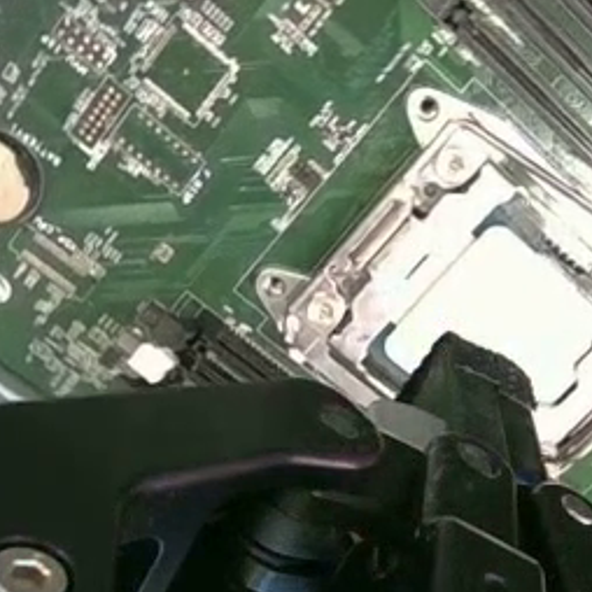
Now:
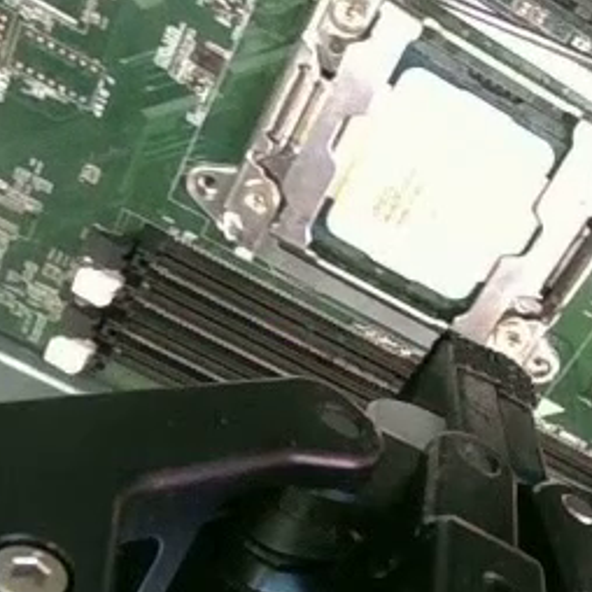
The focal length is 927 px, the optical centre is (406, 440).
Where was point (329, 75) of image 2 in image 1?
[420, 215]
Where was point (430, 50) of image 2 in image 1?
[515, 212]
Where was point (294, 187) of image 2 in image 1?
[362, 307]
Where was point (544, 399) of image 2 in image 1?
hidden
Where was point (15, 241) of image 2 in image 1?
[68, 299]
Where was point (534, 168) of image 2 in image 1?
[583, 333]
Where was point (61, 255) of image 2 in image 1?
[112, 322]
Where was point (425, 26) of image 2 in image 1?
[516, 192]
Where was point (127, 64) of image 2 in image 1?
[227, 162]
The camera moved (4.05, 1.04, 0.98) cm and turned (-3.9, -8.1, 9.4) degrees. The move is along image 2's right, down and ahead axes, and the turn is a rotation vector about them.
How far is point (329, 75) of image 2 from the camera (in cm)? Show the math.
In image 1: (420, 215)
Lens distortion: small
Without the rotation = (420, 215) rotated by (3.9, 8.1, -9.4) degrees = (510, 134)
Parallax in x = 510 - 329 = 181 px
Pixels from centre = 510 - 406 = 104 px
Depth = (focal length × move right - pixels from centre × move ahead) / parallax = (927 × 4.05 - 104 × 0.98) / 181 = (3754.35 - 101.92) / 181 = 3652.43 / 181 = 20.2 cm
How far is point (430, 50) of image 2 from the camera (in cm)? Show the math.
In image 1: (515, 212)
Lens distortion: small
Without the rotation = (515, 212) rotated by (3.9, 8.1, -9.4) degrees = (608, 111)
Parallax in x = 608 - 430 = 178 px
Pixels from centre = 608 - 406 = 202 px
Depth = (focal length × move right - pixels from centre × move ahead) / parallax = (927 × 4.05 - 202 × 0.98) / 178 = (3754.35 - 197.96) / 178 = 3556.39 / 178 = 20.0 cm
